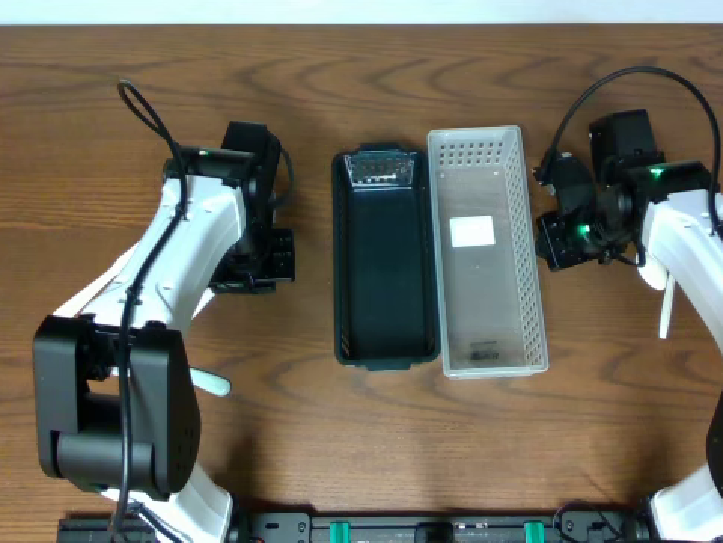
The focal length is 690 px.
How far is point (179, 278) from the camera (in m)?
0.502
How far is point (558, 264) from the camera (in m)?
0.762
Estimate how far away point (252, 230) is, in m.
0.680
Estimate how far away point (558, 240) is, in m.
0.767
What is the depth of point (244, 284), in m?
0.767
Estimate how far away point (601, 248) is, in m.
0.739
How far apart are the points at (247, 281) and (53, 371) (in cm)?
32.5
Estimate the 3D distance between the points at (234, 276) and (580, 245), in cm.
38.4
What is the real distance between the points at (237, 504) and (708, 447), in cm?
45.6
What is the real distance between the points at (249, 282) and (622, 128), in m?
0.425
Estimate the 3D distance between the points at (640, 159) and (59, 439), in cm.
55.7
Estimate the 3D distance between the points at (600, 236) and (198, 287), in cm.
42.3
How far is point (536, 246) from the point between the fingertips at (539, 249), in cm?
1.1
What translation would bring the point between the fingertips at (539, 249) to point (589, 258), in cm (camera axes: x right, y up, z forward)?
3.6, -1.3, -9.5
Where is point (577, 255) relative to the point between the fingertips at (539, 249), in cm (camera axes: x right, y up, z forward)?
2.1, -1.0, -10.0
